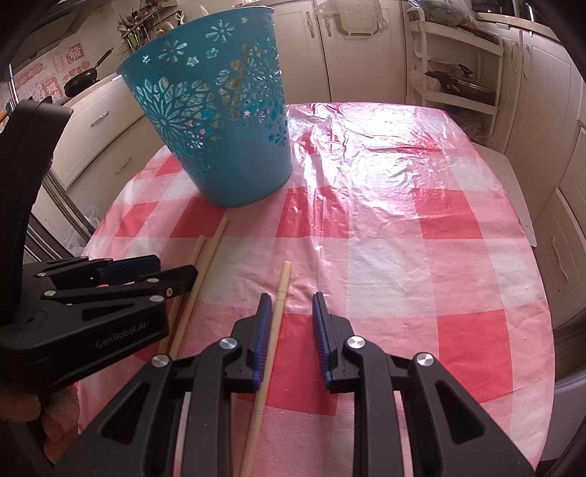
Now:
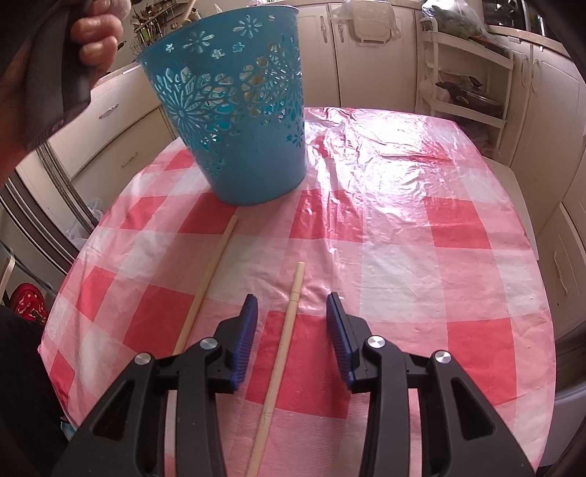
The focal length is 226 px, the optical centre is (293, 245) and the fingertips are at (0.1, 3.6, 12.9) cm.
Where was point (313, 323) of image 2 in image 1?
[299, 321]
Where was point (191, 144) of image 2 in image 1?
[176, 150]
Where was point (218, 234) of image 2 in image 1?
[209, 237]
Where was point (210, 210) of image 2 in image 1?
[200, 213]
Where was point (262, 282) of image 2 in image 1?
[250, 282]
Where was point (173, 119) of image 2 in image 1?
[156, 127]
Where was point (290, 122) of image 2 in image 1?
[271, 122]
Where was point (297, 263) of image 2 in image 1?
[283, 262]
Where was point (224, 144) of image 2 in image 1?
[206, 148]
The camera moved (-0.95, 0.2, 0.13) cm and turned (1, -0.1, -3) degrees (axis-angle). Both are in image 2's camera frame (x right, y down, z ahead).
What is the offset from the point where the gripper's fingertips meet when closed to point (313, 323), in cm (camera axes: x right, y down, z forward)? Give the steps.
In image 1: (299, 321)
Lens distortion: small
Corrected for the turn = (299, 321) rotated by (-1, 0.1, 3) degrees = (295, 326)
Parallax in x = 295 − 313 = -18 px
Pixels from centre = 295 − 293 = 2 px
Depth = (focal length × move right − pixels from centre × move ahead) / parallax = (226 × (-0.95) − 2 × 0.13) / (-18) = (-214.7 − 0.26) / (-18) = -214.96 / (-18) = 11.9 cm
Right of the camera ≈ 1.1 cm
Down from the camera ≈ 4.3 cm
From the fingertips = (right, down, depth) − fingertips = (1.1, 4.3, 11.9) − (0.1, 3.6, 12.9) = (1.0, 0.7, -1.0) cm
Between the fingers? yes
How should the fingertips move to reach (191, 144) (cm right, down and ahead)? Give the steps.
In image 1: (176, 150)
Lens distortion: too large to triangulate
Depth by eye ≈ 15.2 cm
Right of the camera ≈ -8.0 cm
Down from the camera ≈ -8.0 cm
From the fingertips = (right, down, depth) − fingertips = (-8.0, -8.0, 15.2) − (0.1, 3.6, 12.9) = (-8.1, -11.6, 2.3) cm
Between the fingers? no
